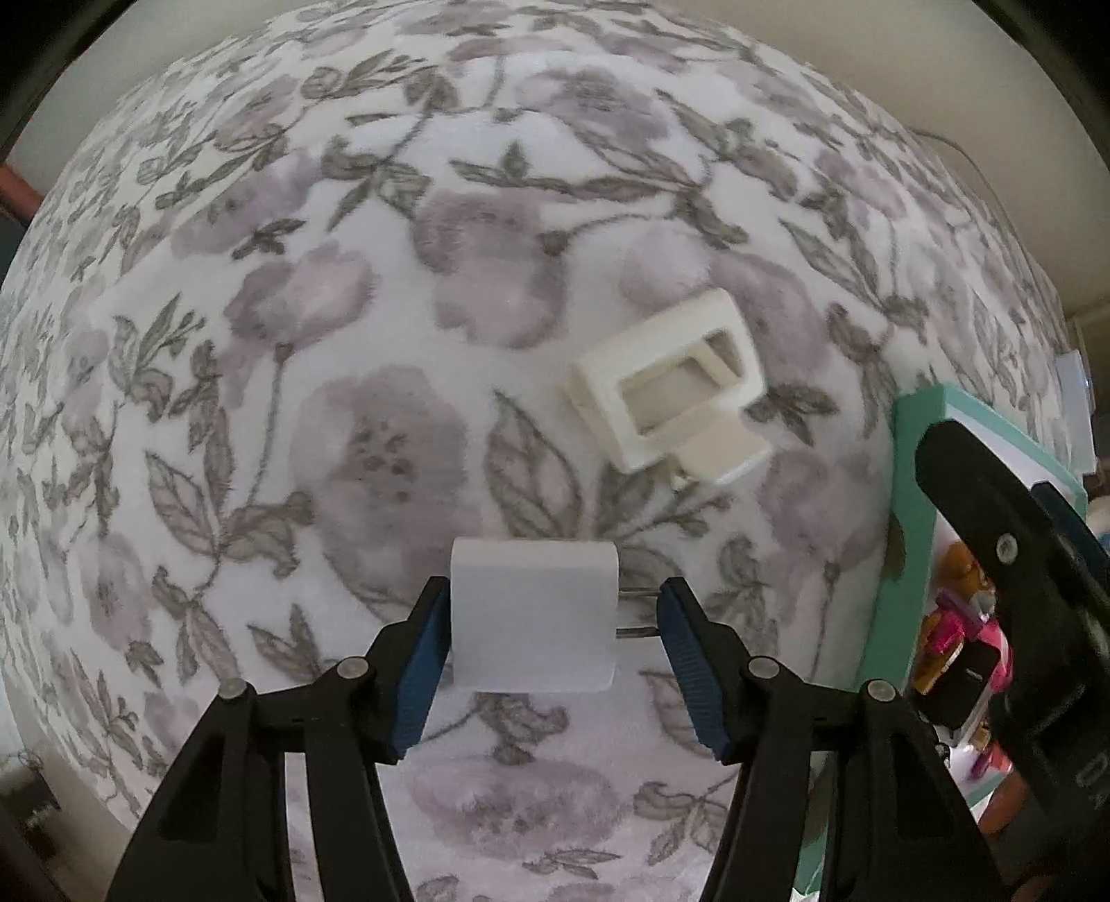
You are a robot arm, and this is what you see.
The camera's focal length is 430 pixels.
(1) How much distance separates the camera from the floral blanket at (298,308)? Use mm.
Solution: 127 mm
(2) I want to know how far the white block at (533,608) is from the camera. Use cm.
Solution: 10.3 cm
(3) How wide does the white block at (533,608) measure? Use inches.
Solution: 1.7 in
